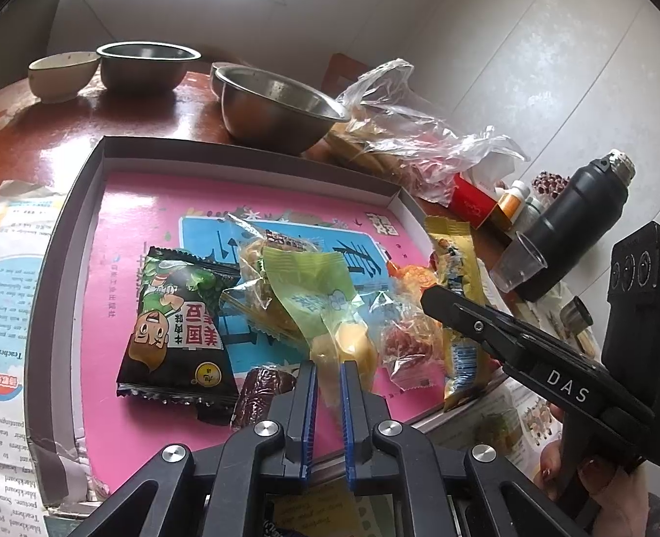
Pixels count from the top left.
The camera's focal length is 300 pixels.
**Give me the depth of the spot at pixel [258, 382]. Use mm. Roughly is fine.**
112

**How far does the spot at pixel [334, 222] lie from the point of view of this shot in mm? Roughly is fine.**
264

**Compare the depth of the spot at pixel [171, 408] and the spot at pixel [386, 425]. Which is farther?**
spot at pixel [171, 408]

